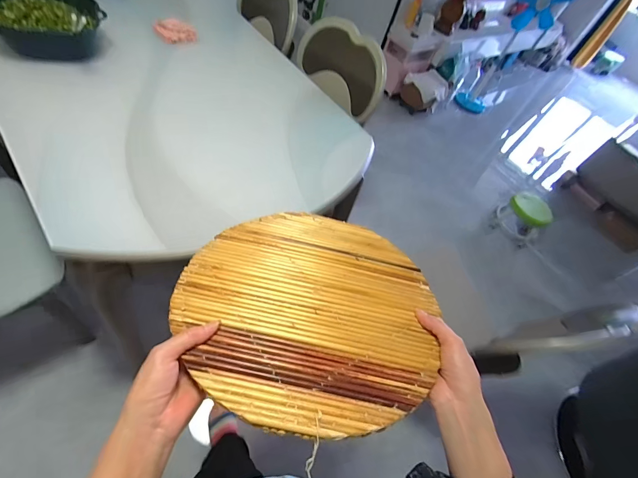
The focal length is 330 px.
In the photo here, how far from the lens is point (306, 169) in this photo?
0.868 metres

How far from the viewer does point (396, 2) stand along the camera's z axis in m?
2.321

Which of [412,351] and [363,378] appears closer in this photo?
[363,378]

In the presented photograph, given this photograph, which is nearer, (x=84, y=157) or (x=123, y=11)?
(x=84, y=157)

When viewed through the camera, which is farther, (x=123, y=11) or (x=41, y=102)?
(x=123, y=11)

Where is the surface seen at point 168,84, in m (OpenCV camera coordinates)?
(-0.428, -0.439, 0.929)

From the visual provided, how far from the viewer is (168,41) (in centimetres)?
104.5

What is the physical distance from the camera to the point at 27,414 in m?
1.046

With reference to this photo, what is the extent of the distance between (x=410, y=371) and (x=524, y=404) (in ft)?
4.890

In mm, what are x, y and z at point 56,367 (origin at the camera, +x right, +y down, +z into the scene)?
(-898, 439, 1117)

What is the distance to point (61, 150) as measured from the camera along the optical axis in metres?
0.696

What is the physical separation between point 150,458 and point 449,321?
2.419 metres

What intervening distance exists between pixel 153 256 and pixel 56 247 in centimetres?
16.1

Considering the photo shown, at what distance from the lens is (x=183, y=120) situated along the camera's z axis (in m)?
0.856

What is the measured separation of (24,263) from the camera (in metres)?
1.057

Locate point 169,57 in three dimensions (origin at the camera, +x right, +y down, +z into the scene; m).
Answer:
(-0.460, -0.560, 1.005)

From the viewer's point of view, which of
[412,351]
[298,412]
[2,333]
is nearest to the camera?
[298,412]

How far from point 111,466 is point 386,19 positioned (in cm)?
286.9

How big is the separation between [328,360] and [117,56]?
42.17 inches

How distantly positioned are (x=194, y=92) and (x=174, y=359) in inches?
33.32

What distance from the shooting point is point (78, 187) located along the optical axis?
0.658m

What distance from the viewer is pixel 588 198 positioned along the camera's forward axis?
2202mm

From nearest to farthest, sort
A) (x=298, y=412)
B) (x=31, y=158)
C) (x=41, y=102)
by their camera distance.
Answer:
(x=298, y=412) → (x=31, y=158) → (x=41, y=102)
